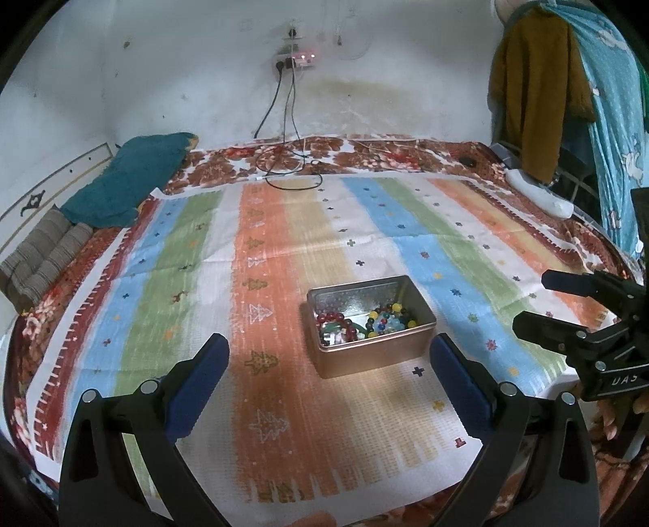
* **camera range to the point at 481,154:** 101.0 cm.
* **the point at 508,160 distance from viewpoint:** 99.3 cm.
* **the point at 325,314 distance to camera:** 34.3 cm.
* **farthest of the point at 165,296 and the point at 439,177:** The point at 439,177.
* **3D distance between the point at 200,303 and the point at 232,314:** 6.7 cm.
